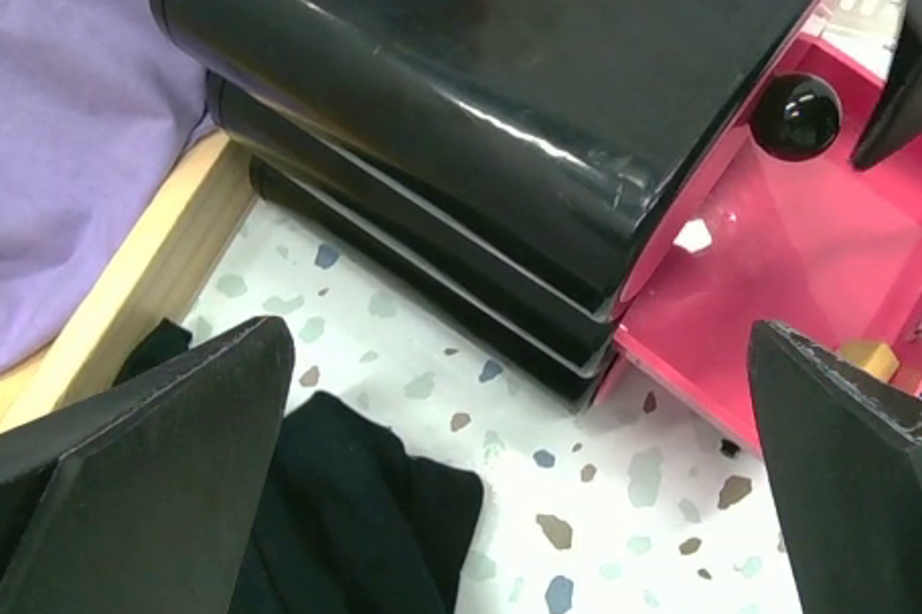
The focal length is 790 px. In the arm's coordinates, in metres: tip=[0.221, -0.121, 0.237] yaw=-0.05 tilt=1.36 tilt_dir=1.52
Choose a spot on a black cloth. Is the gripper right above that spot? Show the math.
Black cloth: at (361, 533)
Going straight down, the gripper lands at: (527, 520)
Offset right in the image ~ -0.059 m
Offset up in the image ~ -0.014 m
Image right, in the arm's axes = (cos(yaw), sin(yaw)) = (cos(-0.05), sin(-0.05)) = (0.999, -0.050)
Image up, in the arm's axes = (-sin(yaw), cos(yaw)) = (0.050, 0.999)
Move = offset right * image right + offset up * image up = -0.059 * (0.999, -0.050) + (-0.014) * (0.050, 0.999) = (-0.060, -0.011) m
New position = tip + move = (0.221, -0.121) + (-0.060, -0.011) = (0.161, -0.132) m
Distance to move = sqrt((-0.060)**2 + (-0.011)**2) = 0.061 m
Lined up (within 0.02 m)? 0.061 >= 0.02, so no
